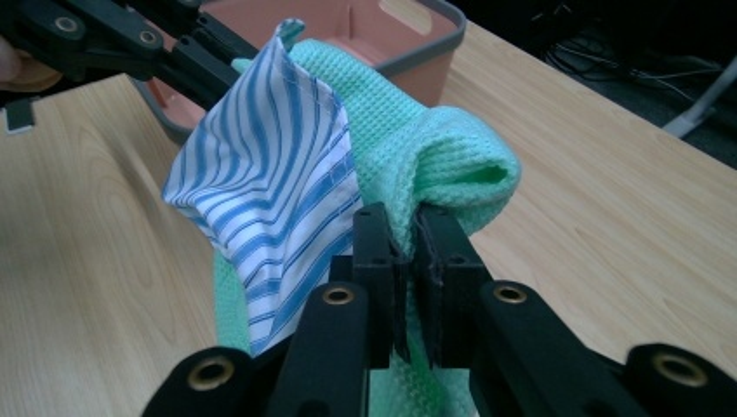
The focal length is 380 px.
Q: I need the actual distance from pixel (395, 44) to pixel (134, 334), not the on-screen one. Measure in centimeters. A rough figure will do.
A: 37cm
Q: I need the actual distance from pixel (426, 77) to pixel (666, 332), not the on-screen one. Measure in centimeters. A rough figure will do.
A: 27cm
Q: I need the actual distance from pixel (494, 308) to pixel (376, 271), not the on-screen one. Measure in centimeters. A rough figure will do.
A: 2cm
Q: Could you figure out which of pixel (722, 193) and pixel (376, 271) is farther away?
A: Pixel (722, 193) is further.
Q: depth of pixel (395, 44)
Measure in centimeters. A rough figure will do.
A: Approximately 42cm.
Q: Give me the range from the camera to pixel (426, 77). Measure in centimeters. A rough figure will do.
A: Its depth is about 33cm.
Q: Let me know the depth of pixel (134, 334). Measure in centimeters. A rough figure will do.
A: Roughly 25cm.
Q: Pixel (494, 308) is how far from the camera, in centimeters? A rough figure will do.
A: About 6cm from the camera.
